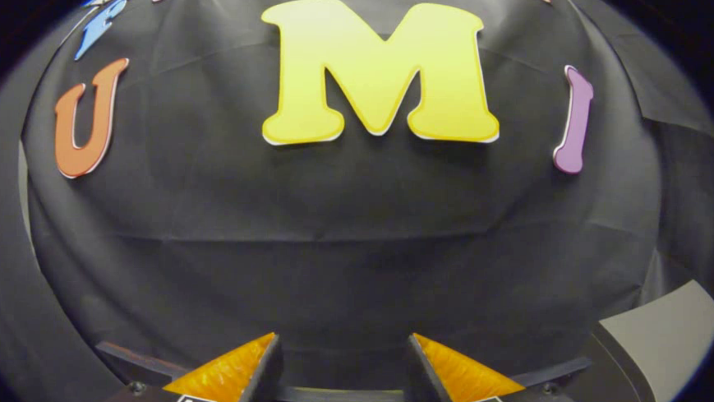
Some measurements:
camera to point (180, 161) distance pls
I need it in inches. about 15.0 inches
How far is point (423, 162) from me, looking through this camera (inches)? about 15.9 inches
Looking at this photo, what's the depth of point (208, 113) (inches)? about 14.2 inches
Looking at this photo, is point (142, 270) farther from the camera than point (464, 328)? Reply YES or NO. NO
